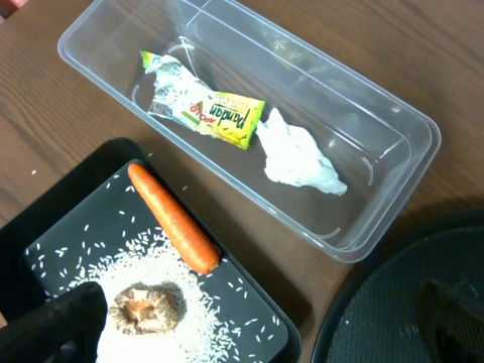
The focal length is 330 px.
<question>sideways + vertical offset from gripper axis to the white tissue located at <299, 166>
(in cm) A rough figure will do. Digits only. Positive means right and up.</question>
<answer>[4, -5]</answer>
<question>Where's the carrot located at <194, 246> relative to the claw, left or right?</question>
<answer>left</answer>
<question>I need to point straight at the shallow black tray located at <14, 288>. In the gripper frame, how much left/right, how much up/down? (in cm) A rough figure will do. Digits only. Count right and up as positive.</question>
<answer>[-24, -17]</answer>
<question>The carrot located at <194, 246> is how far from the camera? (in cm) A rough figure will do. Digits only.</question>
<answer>31</answer>
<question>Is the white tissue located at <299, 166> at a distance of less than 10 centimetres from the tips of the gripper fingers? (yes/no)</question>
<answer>No</answer>
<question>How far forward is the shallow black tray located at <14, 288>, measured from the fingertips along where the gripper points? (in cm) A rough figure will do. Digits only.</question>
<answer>17</answer>
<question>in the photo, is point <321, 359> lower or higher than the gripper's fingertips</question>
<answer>Lower</answer>
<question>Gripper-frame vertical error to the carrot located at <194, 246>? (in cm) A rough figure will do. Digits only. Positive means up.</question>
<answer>-12</answer>
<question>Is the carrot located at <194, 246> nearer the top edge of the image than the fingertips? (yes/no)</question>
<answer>Yes</answer>
